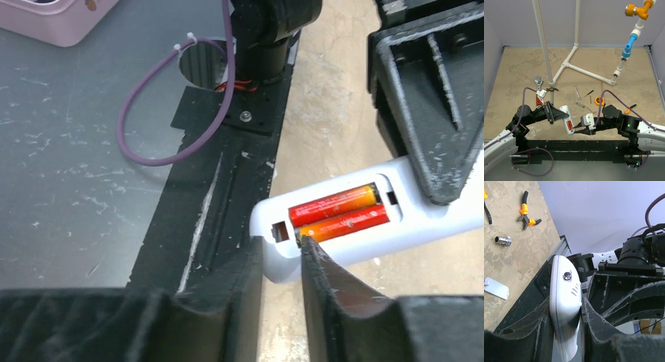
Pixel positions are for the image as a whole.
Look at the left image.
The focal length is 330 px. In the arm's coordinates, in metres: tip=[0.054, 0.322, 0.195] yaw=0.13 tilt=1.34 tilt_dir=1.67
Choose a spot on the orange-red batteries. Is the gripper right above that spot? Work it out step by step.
Orange-red batteries: at (341, 212)
Spot straight below the gripper: (279, 252)
Error right in the picture ~ 0.028 m
Error up in the picture ~ 0.016 m
Picture right, in the arm's axes = (cos(yaw), sin(yaw)) = (cos(0.13), sin(0.13)) = (0.992, 0.130)
Picture up, in the arm's axes = (-sin(yaw), cos(yaw)) = (-0.130, 0.992)
Move = error right * picture right + error up * picture up = 0.028 * (0.992, 0.130) + 0.016 * (-0.130, 0.992) = (0.026, 0.020) m
New position = tip + move = (0.054, 0.322) + (0.026, 0.020) = (0.080, 0.342) m
Distance to move = sqrt(0.026**2 + 0.020**2) = 0.033 m
Lined up (within 0.02 m)? 0.033 >= 0.02, so no
